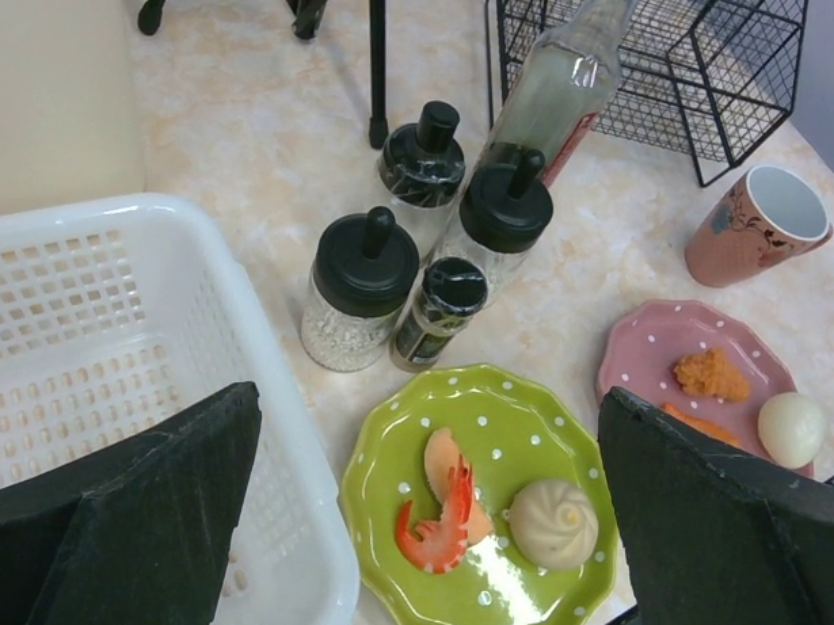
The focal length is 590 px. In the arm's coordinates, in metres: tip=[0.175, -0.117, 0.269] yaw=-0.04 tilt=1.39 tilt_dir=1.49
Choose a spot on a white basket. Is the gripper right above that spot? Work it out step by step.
White basket: pixel (110, 210)
Going straight down, the gripper lands at: (345, 520)
Error right in the image ≈ -0.142 m
Error up in the image ≈ 0.154 m
Image right, in the arm's axes = (cos(yaw), sin(yaw)) = (cos(-0.04), sin(-0.04)) = (0.999, -0.040)
Image up, in the arm's axes = (-sin(yaw), cos(yaw)) = (0.040, 0.999)
Move = error right · image right + error up · image up = -0.142 · (0.999, -0.040) + 0.154 · (0.040, 0.999) = (-0.136, 0.160) m
Goal = tip + move = (0.175, -0.117) + (-0.136, 0.160) = (0.039, 0.043) m
Length of the move = √((-0.136)² + 0.160²) = 0.210 m
Lined up (within 0.02 m)? 0.210 ≥ 0.02, so no
